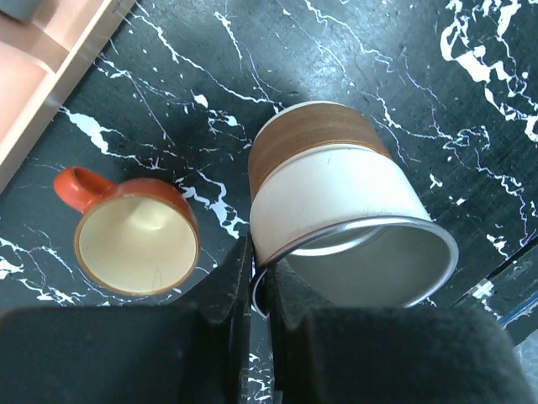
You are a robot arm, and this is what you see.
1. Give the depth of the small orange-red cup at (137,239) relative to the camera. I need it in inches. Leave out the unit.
7.5
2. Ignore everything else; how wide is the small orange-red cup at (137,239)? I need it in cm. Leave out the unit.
6.2
